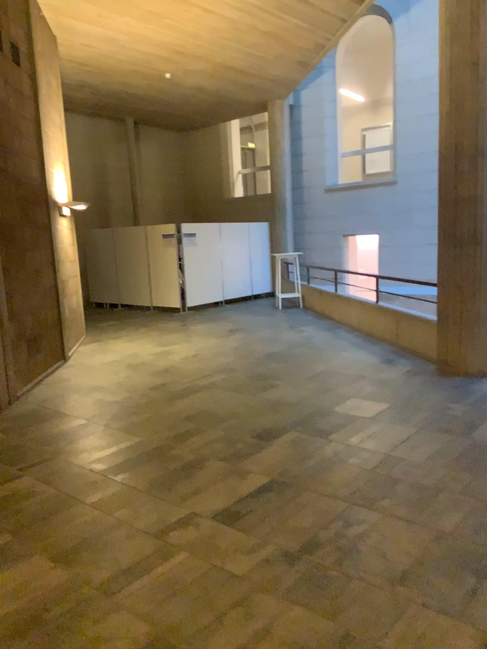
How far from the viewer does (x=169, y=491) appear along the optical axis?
3262mm

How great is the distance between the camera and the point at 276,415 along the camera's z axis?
454 cm

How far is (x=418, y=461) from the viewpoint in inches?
138

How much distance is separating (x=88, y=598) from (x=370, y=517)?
4.81ft

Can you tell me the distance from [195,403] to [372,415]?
160cm

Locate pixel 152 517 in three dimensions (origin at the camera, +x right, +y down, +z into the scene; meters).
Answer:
(-0.50, 1.11, 2.97)

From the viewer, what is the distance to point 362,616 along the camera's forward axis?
2141 mm

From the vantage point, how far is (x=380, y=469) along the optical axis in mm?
3441

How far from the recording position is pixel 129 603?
7.44 ft

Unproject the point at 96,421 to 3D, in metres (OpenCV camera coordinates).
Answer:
(-1.25, 0.89, 4.59)

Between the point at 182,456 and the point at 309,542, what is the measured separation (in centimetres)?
138

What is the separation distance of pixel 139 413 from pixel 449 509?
2.75 m

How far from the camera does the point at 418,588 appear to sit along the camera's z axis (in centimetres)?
229

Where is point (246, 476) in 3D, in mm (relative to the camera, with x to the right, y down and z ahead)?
(23, 1025, 3438)

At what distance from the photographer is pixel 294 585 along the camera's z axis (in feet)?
7.66

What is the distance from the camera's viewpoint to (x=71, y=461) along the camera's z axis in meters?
3.78

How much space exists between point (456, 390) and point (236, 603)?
339cm
